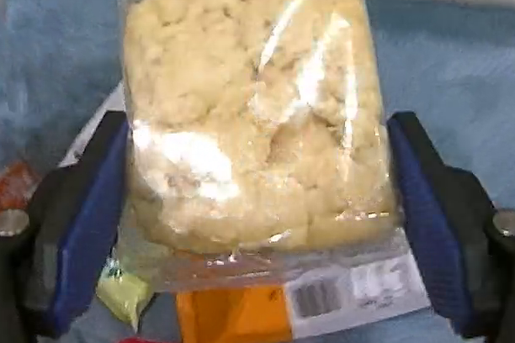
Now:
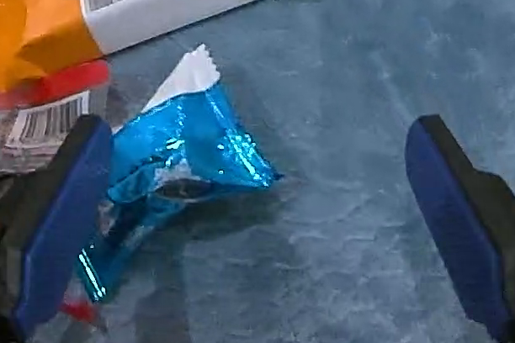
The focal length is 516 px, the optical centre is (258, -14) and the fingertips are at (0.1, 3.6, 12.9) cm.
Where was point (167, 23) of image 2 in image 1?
[358, 322]
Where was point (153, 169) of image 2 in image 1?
out of view
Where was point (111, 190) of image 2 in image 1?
out of view
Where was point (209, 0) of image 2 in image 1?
[398, 310]
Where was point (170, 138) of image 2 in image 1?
out of view
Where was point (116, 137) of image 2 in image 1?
out of view
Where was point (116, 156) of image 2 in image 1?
out of view
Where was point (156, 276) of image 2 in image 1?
out of view
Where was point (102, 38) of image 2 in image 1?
[300, 332]
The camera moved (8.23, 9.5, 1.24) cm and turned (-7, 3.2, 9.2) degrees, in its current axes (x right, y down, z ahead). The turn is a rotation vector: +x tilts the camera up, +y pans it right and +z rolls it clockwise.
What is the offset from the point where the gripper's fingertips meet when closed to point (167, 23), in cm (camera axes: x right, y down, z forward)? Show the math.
In image 1: (358, 322)
Lens distortion: too large to triangulate
Estimated depth ≈ 17.8 cm
Right of the camera = (x - centre x) * depth / focal length = (167 - 258) * 17.8 / 516 = -3.1 cm
Down from the camera = (y - centre y) * depth / focal length = (23 - (-14)) * 17.8 / 516 = 1.3 cm
From the fingertips = (right, down, depth) - fingertips = (-3.1, 1.3, 17.8) - (0.1, 3.6, 12.9) = (-3.2, -2.3, 4.9) cm
Between the fingers? no
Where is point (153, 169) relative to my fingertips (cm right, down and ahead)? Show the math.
In image 1: out of view, so can't triangulate
Estimated depth ≈ 13.3 cm
Right of the camera ≈ -2.9 cm
Down from the camera ≈ 5.0 cm
From the fingertips = (right, down, depth) - fingertips = (-2.9, 5.0, 13.3) - (0.1, 3.6, 12.9) = (-3.0, 1.4, 0.4) cm
Between the fingers? maybe
